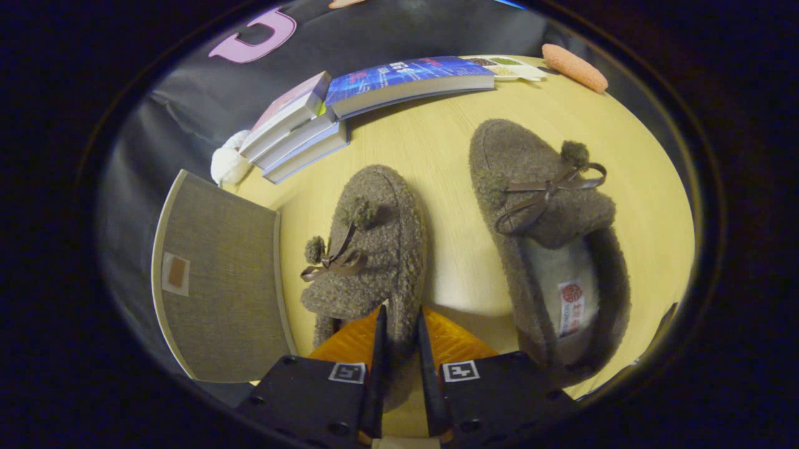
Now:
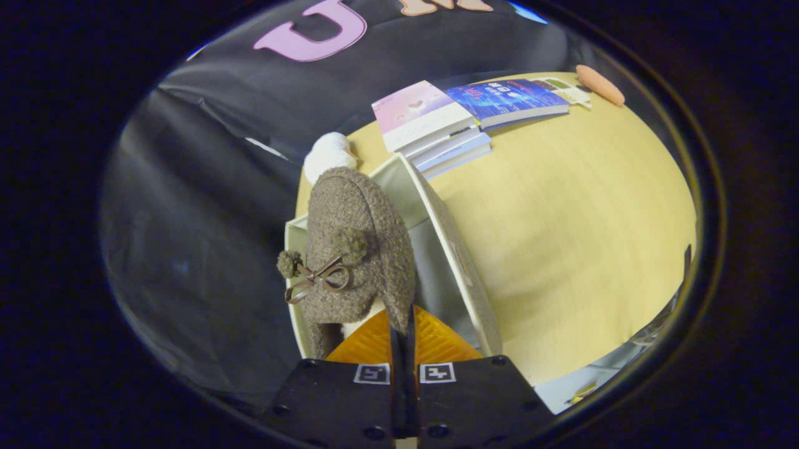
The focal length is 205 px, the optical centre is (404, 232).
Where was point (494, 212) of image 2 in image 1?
[311, 225]
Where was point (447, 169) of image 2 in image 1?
[296, 170]
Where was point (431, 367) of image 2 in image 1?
on the gripper
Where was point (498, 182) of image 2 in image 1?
[331, 185]
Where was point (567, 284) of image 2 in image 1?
hidden
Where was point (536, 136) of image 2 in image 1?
[417, 119]
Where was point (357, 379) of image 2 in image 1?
on the gripper
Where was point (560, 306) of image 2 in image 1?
hidden
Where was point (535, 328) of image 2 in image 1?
hidden
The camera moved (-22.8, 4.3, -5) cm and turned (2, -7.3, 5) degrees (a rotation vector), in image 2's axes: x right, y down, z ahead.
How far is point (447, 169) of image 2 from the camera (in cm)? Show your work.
Match in image 1: (296, 170)
Lens distortion: too large to triangulate
Estimated depth ≈ 36.2 cm
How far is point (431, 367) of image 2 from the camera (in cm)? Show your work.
Match in image 1: it moves with the camera, so can't triangulate
Estimated depth ≈ 6.6 cm
